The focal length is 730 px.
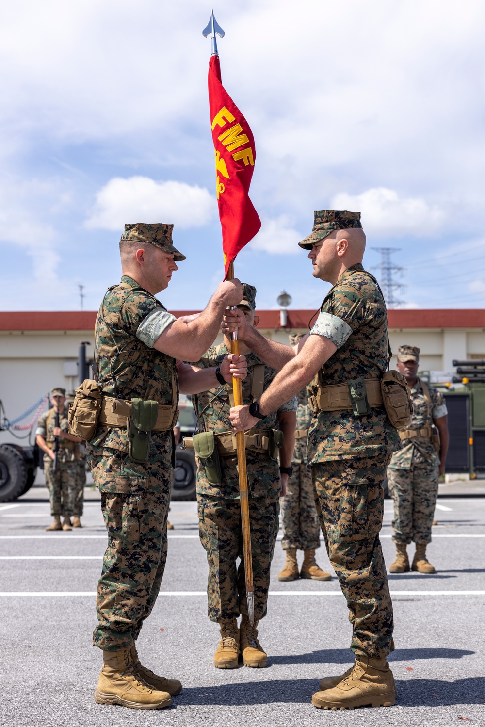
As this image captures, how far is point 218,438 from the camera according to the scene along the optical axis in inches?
171

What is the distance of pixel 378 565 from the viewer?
3.47m

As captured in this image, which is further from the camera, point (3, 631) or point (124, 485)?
point (3, 631)

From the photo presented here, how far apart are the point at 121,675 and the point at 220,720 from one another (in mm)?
545

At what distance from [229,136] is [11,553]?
5935mm

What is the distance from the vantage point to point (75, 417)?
355 cm

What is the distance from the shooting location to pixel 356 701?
336 centimetres

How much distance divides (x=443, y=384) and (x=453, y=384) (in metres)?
0.28

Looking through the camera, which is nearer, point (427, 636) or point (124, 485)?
point (124, 485)

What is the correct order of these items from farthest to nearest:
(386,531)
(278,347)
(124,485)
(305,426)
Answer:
(386,531) > (305,426) > (278,347) > (124,485)

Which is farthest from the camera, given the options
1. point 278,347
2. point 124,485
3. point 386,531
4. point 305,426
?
point 386,531

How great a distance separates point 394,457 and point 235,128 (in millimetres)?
4426

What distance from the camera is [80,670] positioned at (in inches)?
155

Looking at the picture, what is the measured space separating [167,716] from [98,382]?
1591mm

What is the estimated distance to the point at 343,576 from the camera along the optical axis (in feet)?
11.4

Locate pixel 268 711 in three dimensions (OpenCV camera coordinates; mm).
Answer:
(120, 1575, 3297)

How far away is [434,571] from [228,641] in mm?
3344

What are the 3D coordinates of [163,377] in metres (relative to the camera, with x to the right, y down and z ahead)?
(-0.40, 0.07, 3.66)

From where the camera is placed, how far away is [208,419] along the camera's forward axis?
4457mm

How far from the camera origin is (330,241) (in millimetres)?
3777

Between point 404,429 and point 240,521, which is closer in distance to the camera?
point 240,521

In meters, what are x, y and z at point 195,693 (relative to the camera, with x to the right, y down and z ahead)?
(-0.23, 1.63, 3.59)

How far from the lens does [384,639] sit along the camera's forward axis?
3.44 m
